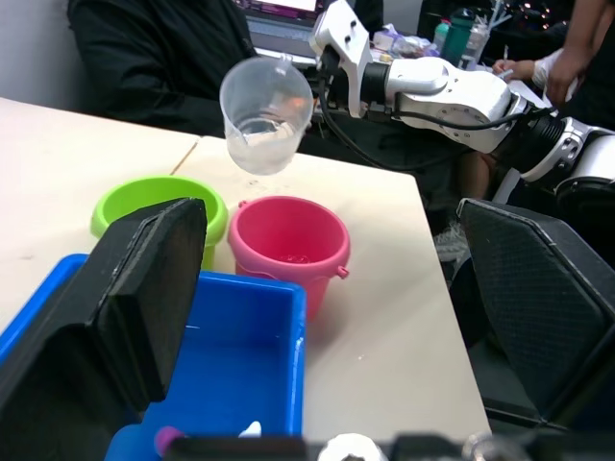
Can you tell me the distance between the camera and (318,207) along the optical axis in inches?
14.83

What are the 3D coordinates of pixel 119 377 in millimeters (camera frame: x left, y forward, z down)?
(30, 61, 24)

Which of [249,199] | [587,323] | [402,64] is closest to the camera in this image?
[587,323]

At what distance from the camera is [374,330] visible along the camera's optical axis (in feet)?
1.216

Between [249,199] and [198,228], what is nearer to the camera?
[198,228]

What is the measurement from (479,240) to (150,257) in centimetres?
7.4

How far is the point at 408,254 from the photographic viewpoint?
476 mm

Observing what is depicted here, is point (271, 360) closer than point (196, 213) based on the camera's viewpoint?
No

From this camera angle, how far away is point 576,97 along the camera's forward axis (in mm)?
853

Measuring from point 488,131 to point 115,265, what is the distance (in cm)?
37.4

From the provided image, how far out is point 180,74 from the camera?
908 millimetres

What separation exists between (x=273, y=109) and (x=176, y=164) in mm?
276

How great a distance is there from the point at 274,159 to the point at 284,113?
0.154 feet

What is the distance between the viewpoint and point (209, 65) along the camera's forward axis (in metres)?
0.900

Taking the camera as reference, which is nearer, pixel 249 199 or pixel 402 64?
pixel 402 64

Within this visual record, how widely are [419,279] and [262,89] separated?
272 millimetres

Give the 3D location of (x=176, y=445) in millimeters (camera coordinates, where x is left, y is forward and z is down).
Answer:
(16, 46, 27)

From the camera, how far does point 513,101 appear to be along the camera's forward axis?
35.9 centimetres

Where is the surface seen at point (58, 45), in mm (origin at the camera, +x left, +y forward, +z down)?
(532, 808, -393)

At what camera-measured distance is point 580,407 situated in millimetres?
62

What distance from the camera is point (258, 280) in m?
0.300

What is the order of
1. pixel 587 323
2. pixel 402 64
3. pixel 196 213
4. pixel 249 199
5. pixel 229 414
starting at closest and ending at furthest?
pixel 587 323 → pixel 196 213 → pixel 229 414 → pixel 402 64 → pixel 249 199

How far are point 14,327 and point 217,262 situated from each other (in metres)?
0.198
